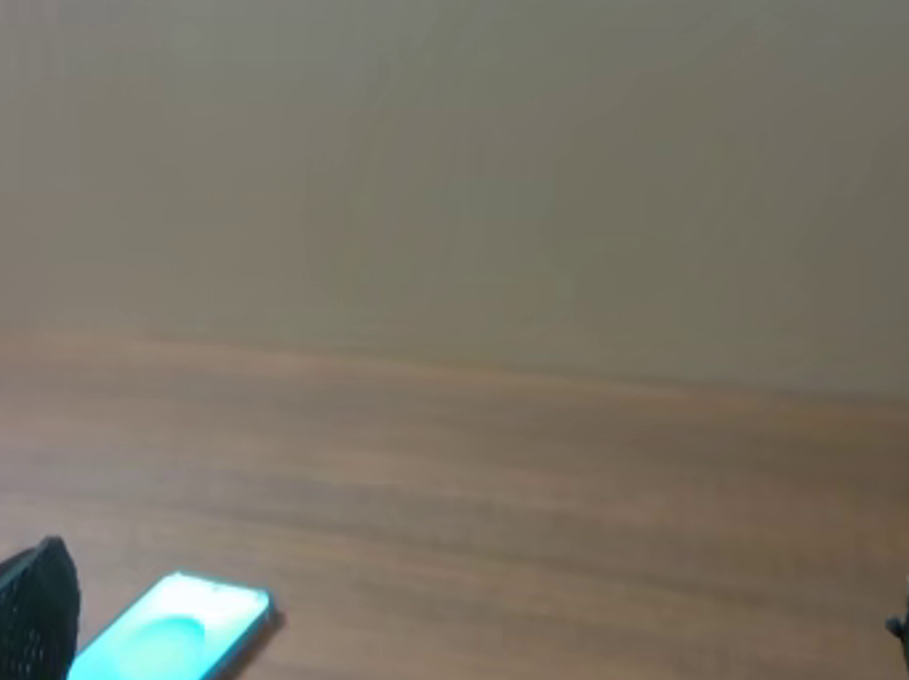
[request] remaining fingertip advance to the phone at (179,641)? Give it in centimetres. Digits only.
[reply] 22.0
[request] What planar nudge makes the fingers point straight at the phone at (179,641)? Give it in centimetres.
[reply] left: 14.8 and down: 24.9
